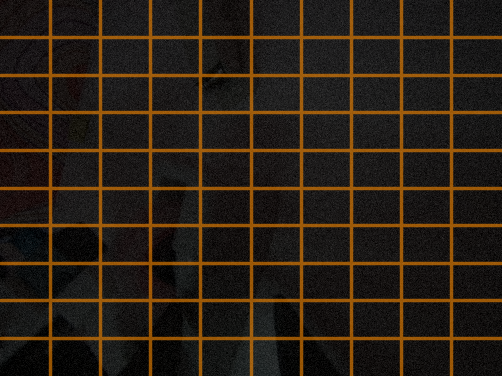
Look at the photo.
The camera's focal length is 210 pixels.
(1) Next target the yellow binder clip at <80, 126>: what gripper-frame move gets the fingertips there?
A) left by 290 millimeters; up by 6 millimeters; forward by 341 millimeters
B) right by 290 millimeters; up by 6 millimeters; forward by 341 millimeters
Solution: A)
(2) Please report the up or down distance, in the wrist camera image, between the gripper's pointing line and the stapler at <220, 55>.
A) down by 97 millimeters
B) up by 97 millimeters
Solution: B)
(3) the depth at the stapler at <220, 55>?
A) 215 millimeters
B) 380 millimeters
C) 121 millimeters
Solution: C)
